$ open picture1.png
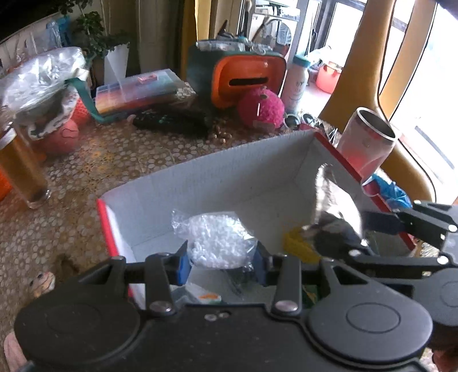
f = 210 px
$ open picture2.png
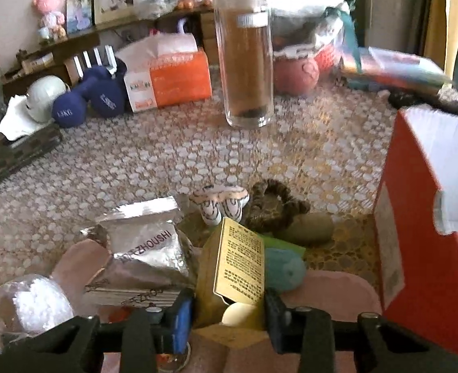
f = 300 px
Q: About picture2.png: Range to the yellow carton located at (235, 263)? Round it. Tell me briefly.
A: I'd estimate 14 cm.
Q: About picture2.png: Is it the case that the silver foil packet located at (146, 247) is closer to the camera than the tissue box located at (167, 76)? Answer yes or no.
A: Yes
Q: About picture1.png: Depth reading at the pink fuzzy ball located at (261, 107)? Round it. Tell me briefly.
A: I'd say 39 cm.
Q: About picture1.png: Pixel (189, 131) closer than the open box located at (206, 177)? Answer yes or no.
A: No
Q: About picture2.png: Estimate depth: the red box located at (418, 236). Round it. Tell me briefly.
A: That's 16 cm.
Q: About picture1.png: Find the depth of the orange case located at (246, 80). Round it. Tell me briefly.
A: About 41 cm from the camera.
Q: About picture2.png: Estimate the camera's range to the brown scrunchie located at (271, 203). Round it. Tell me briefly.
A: 29 cm.
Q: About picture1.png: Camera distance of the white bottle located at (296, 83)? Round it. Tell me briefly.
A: That's 42 cm.
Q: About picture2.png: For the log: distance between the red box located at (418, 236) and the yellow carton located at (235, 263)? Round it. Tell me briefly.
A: About 11 cm, straight-line.
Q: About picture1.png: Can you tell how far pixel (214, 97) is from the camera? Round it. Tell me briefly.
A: It's about 41 cm away.
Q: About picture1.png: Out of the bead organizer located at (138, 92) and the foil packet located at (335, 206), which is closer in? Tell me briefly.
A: It looks like the foil packet is nearer.
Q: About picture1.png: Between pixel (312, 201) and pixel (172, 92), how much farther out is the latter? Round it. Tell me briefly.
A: 11 cm behind.
